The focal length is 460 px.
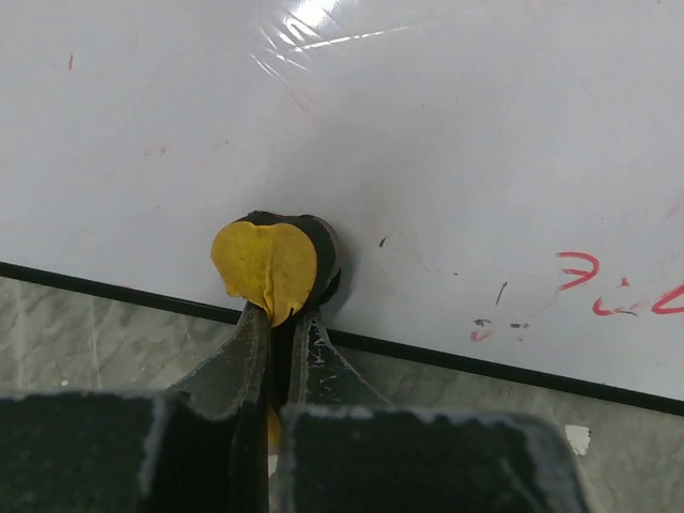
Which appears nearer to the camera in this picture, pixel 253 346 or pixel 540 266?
pixel 253 346

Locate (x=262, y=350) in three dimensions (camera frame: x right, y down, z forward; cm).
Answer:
(-1.7, 2.0, 9.9)

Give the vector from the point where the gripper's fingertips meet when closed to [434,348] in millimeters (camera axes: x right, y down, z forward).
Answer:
(50, 15, 20)

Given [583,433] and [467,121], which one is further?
[583,433]

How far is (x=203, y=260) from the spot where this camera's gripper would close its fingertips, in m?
0.040

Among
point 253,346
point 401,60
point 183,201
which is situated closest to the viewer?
point 253,346

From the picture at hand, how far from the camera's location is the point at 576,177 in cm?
14.5

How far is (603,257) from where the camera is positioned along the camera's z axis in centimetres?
15.6

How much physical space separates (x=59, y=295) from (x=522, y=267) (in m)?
0.174

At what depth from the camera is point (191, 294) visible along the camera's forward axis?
6.59 inches

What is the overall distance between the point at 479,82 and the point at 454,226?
44 mm

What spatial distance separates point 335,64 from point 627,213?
0.101m

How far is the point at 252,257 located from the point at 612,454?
138mm

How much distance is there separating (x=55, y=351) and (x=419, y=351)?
0.137 metres

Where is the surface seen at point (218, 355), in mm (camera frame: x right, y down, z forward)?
(-26, 21, 95)

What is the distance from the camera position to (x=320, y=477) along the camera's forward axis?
0.030 metres

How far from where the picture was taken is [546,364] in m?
0.168

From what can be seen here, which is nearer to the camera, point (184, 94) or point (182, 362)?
point (184, 94)

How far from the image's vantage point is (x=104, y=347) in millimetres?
169

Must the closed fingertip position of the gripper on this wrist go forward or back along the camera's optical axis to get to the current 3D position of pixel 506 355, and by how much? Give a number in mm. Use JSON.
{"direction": "forward", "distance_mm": 20}

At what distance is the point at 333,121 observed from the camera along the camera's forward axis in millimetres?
139

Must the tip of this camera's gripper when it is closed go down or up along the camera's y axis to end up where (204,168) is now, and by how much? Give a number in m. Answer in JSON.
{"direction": "up", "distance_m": 0.047}

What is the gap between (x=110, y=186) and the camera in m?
0.154

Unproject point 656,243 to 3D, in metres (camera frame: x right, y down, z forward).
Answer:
(0.099, -0.004, 0.152)

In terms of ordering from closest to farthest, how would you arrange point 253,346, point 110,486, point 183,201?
point 110,486 < point 253,346 < point 183,201

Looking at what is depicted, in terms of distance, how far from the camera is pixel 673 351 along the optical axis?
166mm
